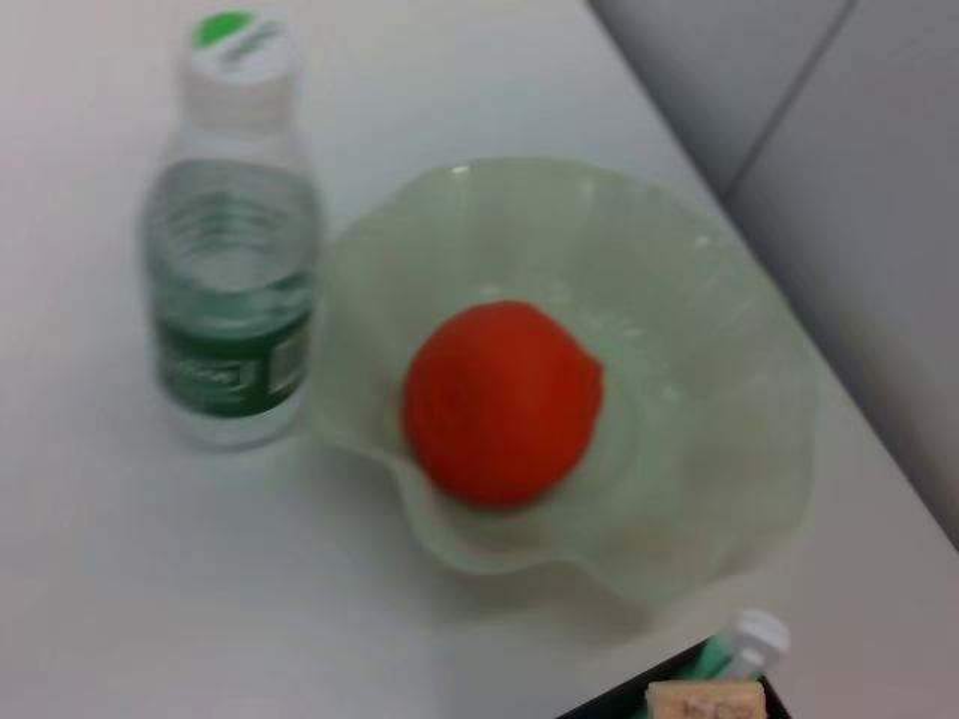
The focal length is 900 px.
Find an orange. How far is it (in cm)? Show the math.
Pixel: (504, 390)
Endpoints: (431, 476), (567, 335)
Size in the image = √((567 − 431)² + (476 − 335)²) = 196 px
Physical size ≈ 7.8 cm
Distance = focal length × physical size / size in the image = 900 × 7.8 / 196 = 35.8 cm
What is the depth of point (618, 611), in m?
0.37
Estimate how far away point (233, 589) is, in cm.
34.4
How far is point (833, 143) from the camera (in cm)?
47.0
